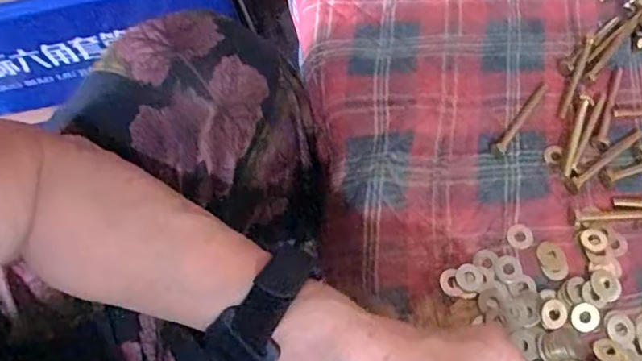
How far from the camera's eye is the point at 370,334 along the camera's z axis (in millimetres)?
271

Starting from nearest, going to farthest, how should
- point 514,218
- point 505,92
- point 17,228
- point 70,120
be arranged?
point 17,228 → point 70,120 → point 514,218 → point 505,92

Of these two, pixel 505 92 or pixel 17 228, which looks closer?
pixel 17 228

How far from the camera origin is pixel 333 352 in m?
0.277

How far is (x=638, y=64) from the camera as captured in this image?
0.460 meters

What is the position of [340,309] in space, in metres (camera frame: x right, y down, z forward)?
(0.011, 0.064, 0.281)

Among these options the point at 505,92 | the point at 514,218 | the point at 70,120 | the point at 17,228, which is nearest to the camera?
the point at 17,228

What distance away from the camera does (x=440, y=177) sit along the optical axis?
1.417 ft

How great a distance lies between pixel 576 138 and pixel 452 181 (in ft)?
0.357

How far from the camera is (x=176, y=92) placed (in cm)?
33.1

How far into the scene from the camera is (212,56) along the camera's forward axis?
0.337m

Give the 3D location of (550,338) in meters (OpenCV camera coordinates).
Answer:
(0.156, 0.107, 0.368)

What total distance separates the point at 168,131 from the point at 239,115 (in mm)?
43

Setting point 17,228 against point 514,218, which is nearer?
point 17,228

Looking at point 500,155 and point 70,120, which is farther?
point 500,155

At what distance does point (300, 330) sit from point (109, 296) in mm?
106

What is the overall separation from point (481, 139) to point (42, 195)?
0.310 m

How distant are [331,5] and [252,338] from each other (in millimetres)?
324

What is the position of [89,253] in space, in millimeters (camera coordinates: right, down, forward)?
(-117, 36, 299)

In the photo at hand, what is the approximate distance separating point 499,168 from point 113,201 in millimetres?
281

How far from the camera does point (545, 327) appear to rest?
37.0cm

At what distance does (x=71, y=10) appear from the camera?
0.609 m

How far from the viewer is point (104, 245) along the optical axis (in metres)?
0.299
